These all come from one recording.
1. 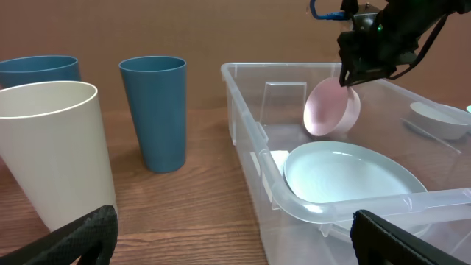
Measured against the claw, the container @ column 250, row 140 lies right.
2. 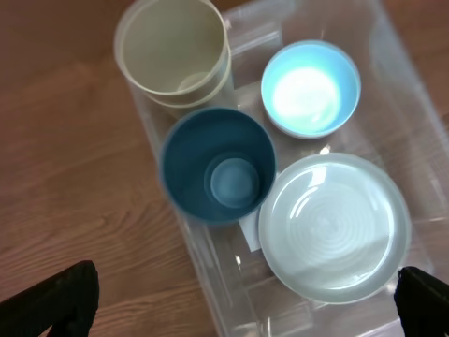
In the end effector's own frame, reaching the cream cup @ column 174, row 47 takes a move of 3.0 inches to the left, 1.9 inches up and 10.4 inches forward.
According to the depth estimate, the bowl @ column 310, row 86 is 15.8 inches from the camera.
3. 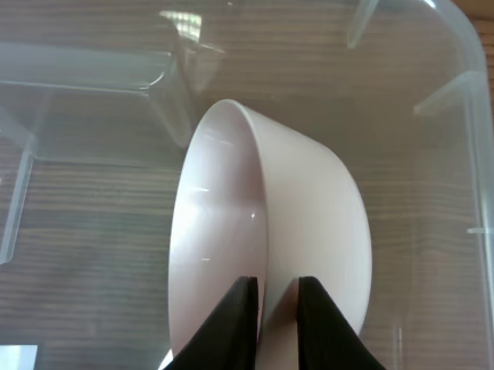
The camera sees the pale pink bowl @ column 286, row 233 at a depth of 3.9 inches.
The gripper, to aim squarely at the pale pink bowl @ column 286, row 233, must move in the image up.
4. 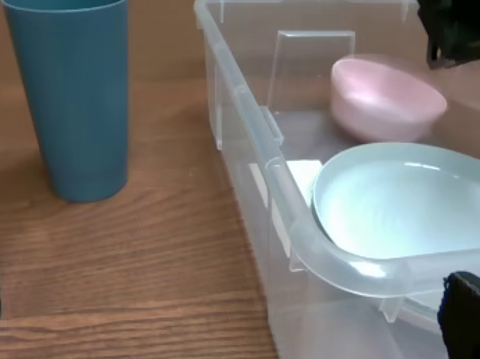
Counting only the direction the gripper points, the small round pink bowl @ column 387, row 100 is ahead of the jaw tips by 12.8 inches.
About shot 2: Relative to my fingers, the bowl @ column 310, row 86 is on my right.
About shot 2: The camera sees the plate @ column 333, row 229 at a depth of 15.8 inches.
